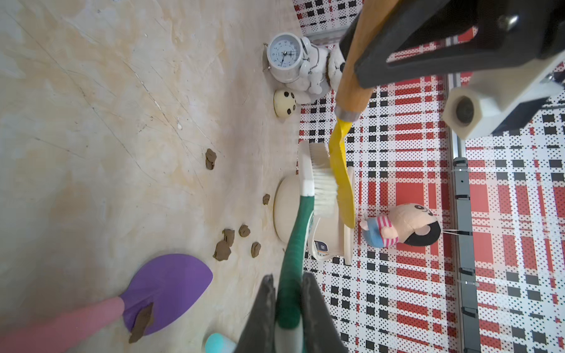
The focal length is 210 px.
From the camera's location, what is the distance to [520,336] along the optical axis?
0.460m

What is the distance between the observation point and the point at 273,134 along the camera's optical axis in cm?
50.6

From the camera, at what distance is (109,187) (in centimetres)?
18.7

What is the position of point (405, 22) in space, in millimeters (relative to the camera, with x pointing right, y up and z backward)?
(57, 66, -94)

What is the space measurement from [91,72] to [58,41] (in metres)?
0.024

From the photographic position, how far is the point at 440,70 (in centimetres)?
10.6

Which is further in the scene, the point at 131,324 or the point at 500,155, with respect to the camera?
the point at 500,155

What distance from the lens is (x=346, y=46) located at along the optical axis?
0.418 ft

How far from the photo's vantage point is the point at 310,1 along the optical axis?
0.655 m

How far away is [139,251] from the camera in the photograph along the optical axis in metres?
0.214

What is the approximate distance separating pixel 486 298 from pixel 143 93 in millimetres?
773

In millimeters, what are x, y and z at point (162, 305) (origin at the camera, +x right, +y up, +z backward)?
(-132, -132, -235)

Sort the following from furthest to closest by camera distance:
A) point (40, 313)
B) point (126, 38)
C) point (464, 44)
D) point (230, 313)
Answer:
point (230, 313), point (126, 38), point (40, 313), point (464, 44)

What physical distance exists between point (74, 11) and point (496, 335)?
0.857 m

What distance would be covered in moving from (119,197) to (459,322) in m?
0.708

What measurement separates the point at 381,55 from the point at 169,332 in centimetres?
32.6

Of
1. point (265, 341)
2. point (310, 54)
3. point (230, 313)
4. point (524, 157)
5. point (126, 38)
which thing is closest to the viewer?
point (265, 341)

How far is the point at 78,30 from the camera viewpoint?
0.164 metres

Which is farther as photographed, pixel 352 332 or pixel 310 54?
pixel 352 332

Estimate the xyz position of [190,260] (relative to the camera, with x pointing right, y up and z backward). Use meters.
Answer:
(-0.112, -0.095, -0.259)

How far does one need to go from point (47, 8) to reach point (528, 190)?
851 mm

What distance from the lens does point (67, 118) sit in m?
0.160
